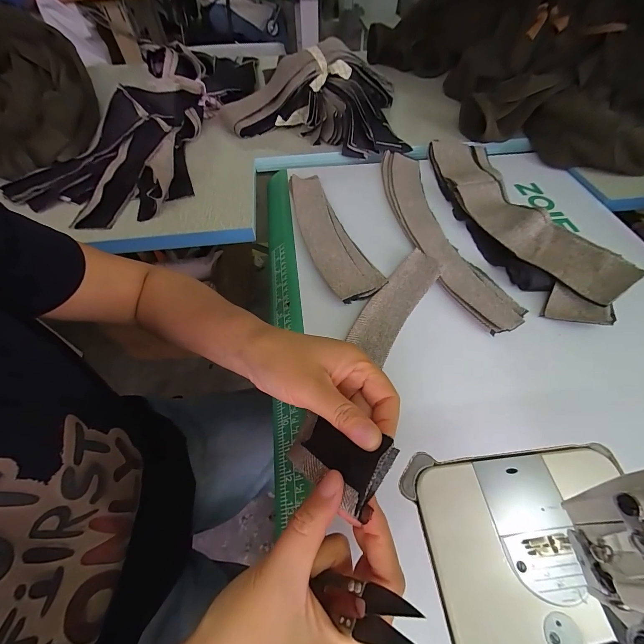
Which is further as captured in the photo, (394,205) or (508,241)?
(394,205)

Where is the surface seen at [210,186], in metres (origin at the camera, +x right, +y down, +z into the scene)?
(-0.187, -0.226, 0.520)

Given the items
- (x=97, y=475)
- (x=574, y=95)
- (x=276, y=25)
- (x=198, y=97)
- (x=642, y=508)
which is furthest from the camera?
(x=276, y=25)

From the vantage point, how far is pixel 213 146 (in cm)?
62.4

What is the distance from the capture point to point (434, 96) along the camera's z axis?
714mm

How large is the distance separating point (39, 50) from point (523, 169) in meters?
0.992

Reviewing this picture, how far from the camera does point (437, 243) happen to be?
0.423 metres

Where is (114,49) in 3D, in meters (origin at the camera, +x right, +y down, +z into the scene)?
(-1.270, -1.668, 1.898)

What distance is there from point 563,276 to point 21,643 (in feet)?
1.902

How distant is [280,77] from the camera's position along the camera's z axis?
25.15 inches

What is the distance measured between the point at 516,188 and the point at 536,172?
64 mm

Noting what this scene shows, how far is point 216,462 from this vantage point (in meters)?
0.439

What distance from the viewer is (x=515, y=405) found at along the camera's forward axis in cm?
30.7

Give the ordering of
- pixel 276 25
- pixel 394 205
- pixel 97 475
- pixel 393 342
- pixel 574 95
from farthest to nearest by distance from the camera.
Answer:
pixel 276 25 → pixel 574 95 → pixel 394 205 → pixel 393 342 → pixel 97 475

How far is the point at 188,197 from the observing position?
0.498 metres

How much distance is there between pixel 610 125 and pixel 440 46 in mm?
493

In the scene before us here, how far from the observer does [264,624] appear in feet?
0.484

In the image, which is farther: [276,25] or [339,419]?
[276,25]

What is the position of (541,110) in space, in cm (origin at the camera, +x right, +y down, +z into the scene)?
(39.2, -37.7, 55.3)

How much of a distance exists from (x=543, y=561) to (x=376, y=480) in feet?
0.560

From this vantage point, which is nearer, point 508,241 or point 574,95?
point 508,241

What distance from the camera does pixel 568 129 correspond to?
1.750ft

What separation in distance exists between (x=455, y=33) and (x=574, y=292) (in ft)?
2.442
